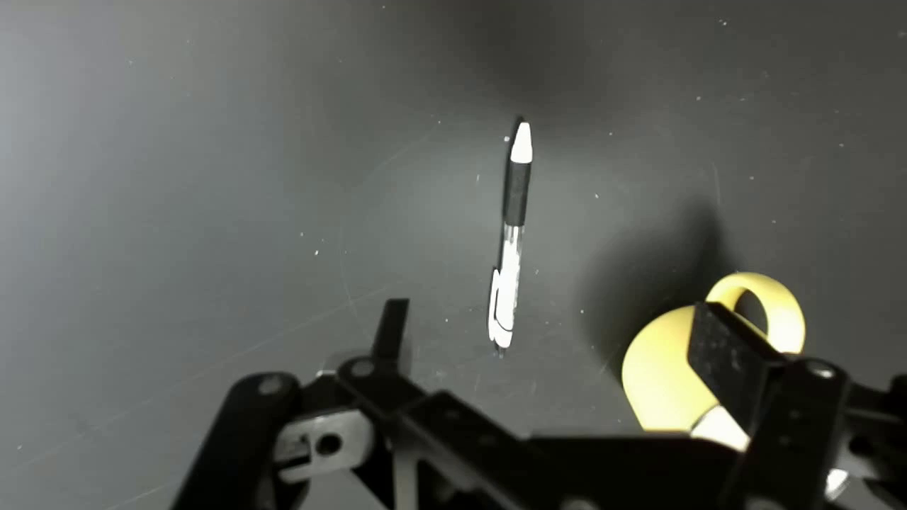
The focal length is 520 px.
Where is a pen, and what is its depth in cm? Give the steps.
Location: (505, 275)
Edge pixels: (497, 353), (522, 120)
Apparent size = sqrt((522 - 497)**2 + (353 - 120)**2) = 234 px
Real size ~ 14.1 cm
Depth = focal length * real size / apparent size = 520 * 14.1 / 234 = 31.3 cm
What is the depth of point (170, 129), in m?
0.259
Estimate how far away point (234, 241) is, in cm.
28.5
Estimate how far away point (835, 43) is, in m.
0.263
